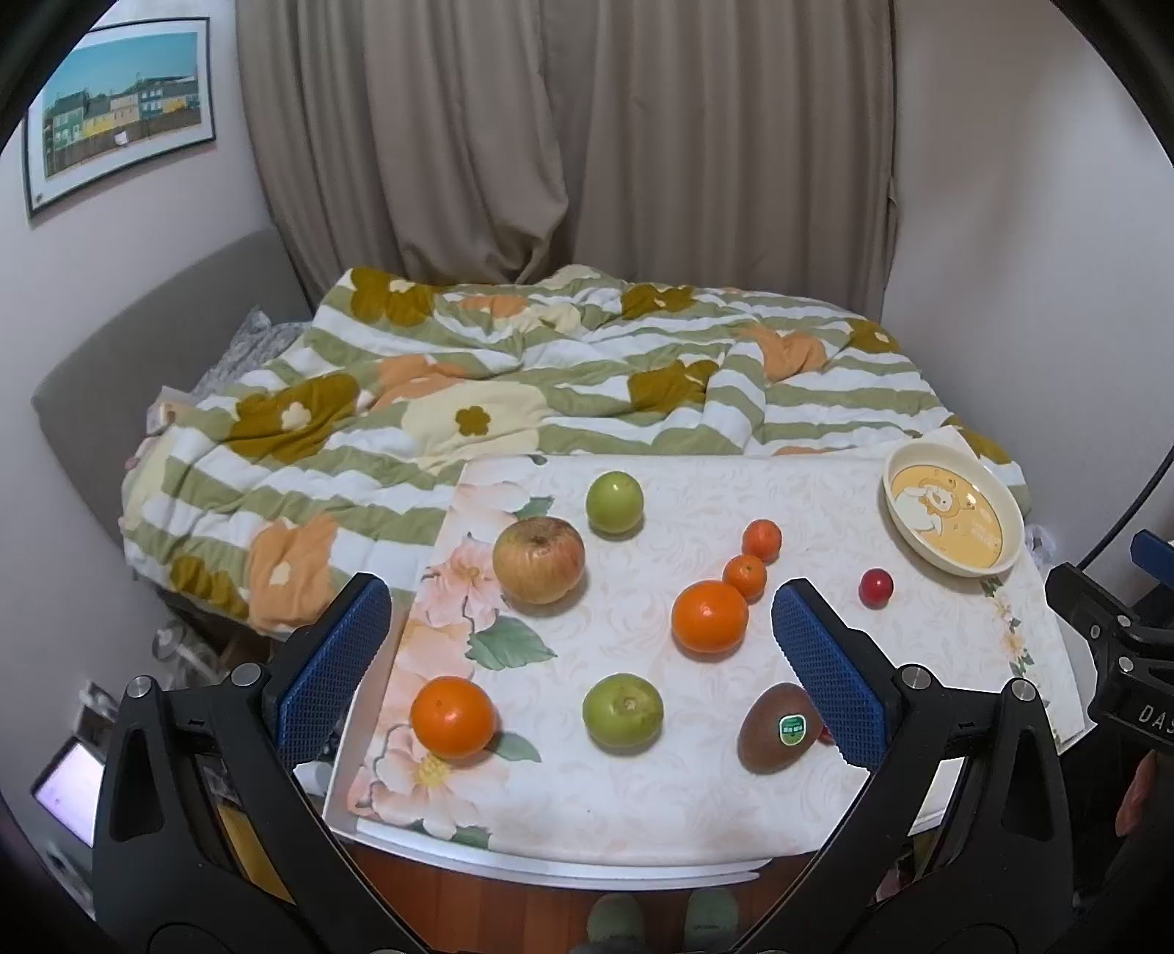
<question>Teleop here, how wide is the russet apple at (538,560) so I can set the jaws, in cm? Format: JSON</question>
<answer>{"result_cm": 7.0}</answer>
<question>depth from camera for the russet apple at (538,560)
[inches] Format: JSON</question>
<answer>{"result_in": 12.6}</answer>
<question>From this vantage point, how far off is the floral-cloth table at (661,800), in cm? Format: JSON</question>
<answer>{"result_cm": 22.7}</answer>
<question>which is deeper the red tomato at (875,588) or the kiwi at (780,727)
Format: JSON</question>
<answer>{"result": "red tomato"}</answer>
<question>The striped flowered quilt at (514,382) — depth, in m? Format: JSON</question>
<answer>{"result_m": 0.877}</answer>
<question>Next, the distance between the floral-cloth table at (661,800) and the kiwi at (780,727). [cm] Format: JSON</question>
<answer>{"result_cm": 9.2}</answer>
